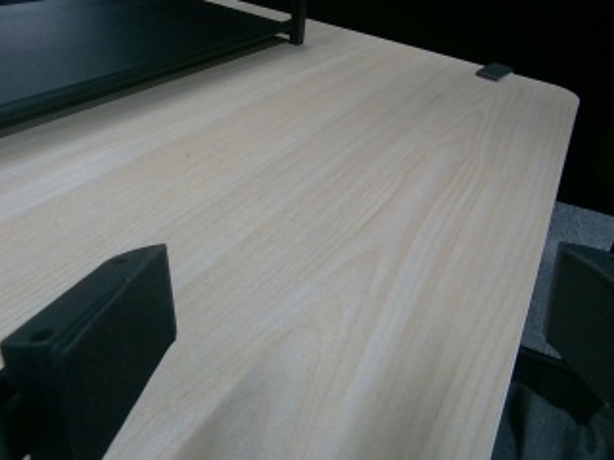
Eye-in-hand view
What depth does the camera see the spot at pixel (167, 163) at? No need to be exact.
19 cm
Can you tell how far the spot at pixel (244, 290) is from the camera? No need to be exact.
13 cm
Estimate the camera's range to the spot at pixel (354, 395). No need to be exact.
11 cm
